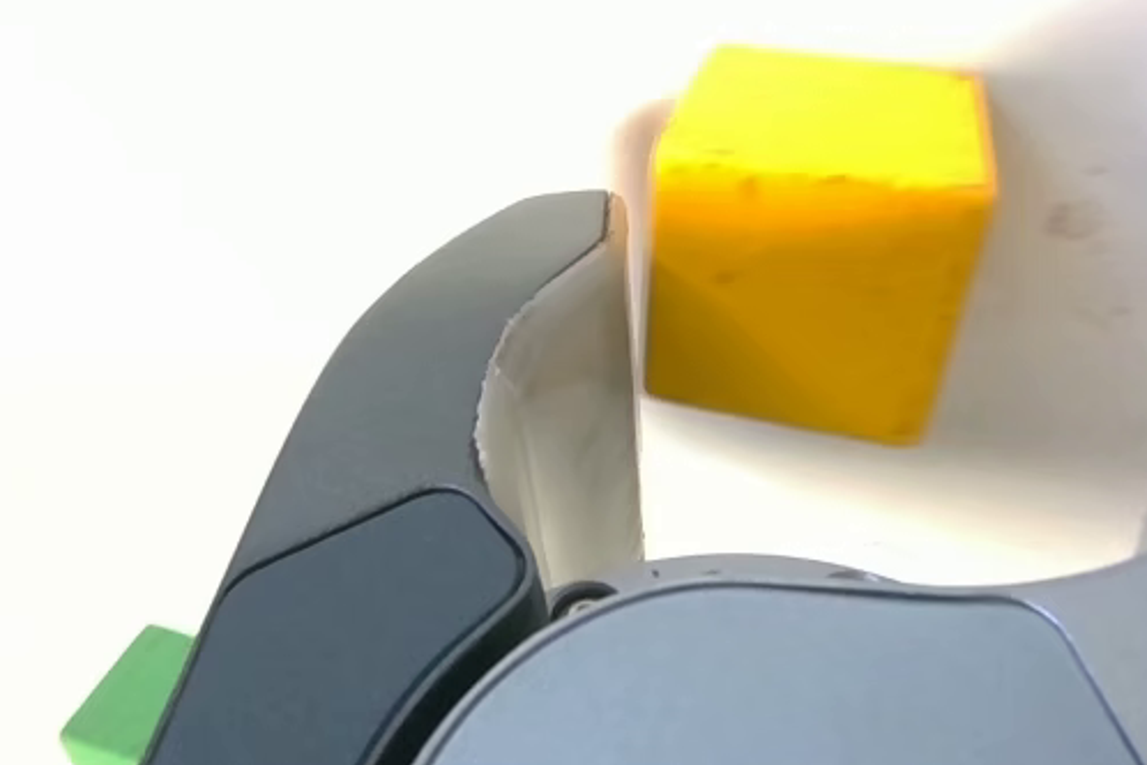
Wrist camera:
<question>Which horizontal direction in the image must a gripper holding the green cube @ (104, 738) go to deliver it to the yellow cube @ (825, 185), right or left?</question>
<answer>Right</answer>
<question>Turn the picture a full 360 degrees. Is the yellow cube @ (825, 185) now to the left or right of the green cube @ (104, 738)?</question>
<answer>Right</answer>
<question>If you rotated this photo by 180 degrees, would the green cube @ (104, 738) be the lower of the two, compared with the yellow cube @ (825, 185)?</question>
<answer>No</answer>
